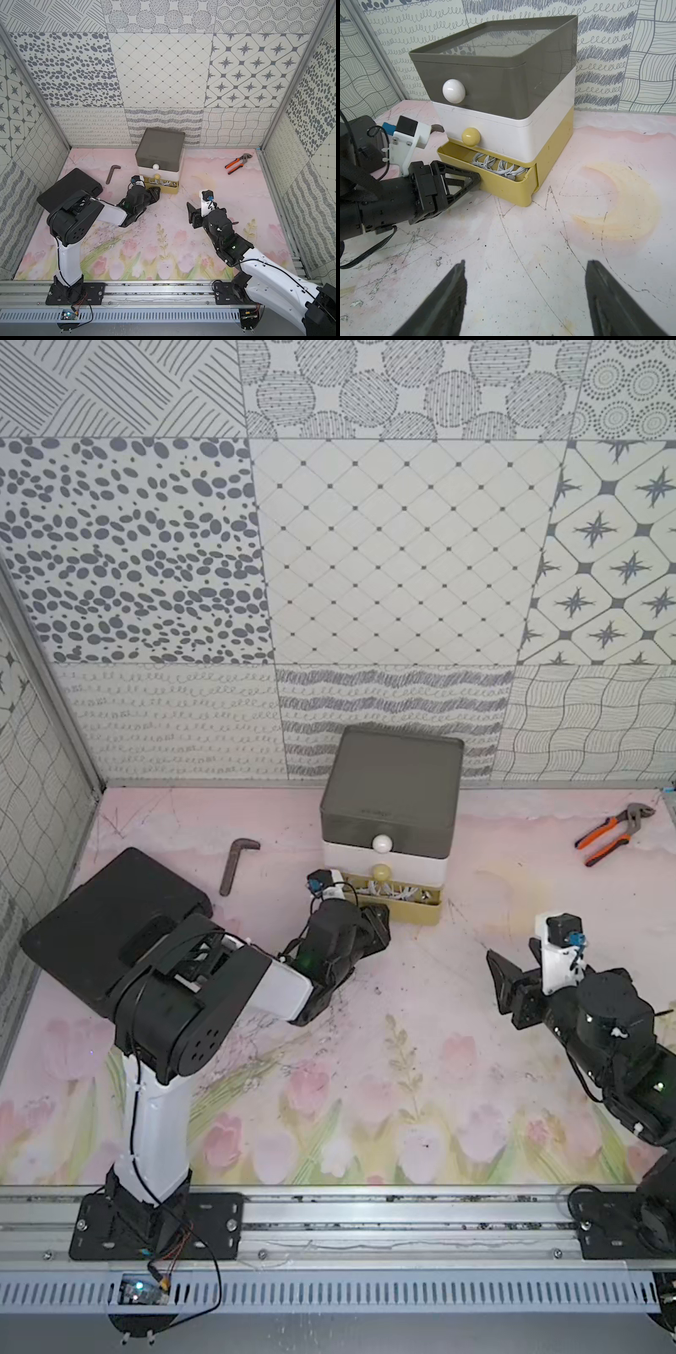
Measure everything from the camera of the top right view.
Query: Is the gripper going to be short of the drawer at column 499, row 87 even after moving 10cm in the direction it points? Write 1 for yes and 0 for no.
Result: 1
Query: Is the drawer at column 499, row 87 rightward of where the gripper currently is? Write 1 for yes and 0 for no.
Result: 0
